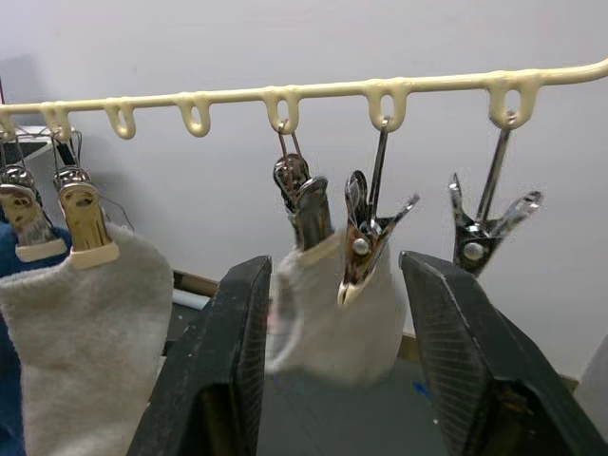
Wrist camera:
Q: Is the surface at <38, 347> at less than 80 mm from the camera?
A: no
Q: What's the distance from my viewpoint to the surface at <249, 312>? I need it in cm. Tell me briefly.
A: The surface at <249, 312> is at a depth of 7.5 cm.
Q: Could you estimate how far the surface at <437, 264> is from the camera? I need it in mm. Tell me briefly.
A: The surface at <437, 264> lies at roughly 89 mm from the camera.
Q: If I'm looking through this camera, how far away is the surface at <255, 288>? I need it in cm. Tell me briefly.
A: The surface at <255, 288> appears at a camera distance of 8.2 cm.
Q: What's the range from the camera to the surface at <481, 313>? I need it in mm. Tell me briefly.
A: From the lens, the surface at <481, 313> is about 70 mm away.
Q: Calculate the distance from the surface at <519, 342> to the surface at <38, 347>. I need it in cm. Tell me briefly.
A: The real-world distance between the surface at <519, 342> and the surface at <38, 347> is approximately 20.3 cm.
